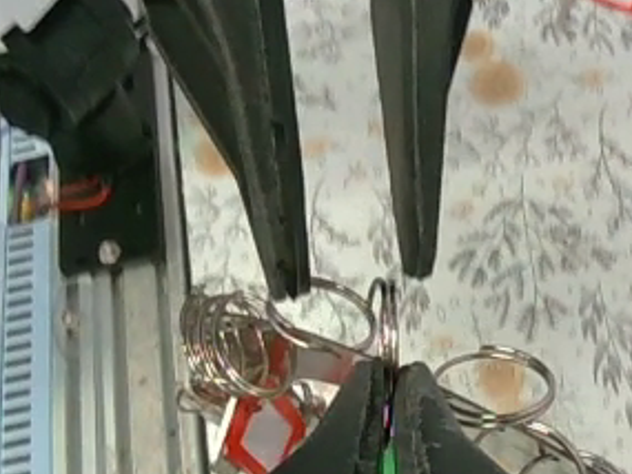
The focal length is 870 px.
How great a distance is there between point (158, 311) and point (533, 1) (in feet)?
1.179

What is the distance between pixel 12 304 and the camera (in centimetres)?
59.4

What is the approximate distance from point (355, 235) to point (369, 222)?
13mm

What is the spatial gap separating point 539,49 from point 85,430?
0.407m

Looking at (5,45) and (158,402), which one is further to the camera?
(158,402)

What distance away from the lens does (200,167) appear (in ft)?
2.057

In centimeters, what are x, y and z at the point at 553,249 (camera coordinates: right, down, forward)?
(15.2, 0.8, 54.4)

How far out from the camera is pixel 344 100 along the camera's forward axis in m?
0.635

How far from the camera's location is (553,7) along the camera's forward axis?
0.647 metres

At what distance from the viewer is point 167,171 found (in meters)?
0.630

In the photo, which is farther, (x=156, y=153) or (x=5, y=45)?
(x=156, y=153)

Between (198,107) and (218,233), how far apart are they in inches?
16.82

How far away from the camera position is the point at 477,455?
98mm

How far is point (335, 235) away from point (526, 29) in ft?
0.719

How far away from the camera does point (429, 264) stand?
0.507 ft

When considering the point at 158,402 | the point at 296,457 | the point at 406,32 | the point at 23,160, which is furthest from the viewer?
the point at 23,160

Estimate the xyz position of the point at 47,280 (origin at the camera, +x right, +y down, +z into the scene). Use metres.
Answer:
(-0.178, 0.029, 0.599)

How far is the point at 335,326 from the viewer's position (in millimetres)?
544

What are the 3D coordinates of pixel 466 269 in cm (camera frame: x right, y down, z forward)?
(9.6, 2.1, 54.8)

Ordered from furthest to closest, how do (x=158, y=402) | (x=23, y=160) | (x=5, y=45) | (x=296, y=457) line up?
1. (x=23, y=160)
2. (x=158, y=402)
3. (x=5, y=45)
4. (x=296, y=457)

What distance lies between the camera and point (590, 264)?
53.3 cm

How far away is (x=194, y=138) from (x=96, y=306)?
0.142 metres
